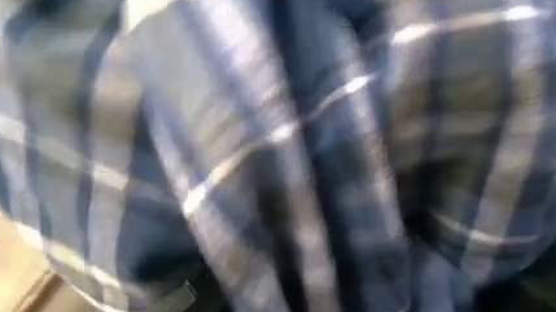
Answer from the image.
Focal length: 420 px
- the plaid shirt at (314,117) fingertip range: 55 millimetres
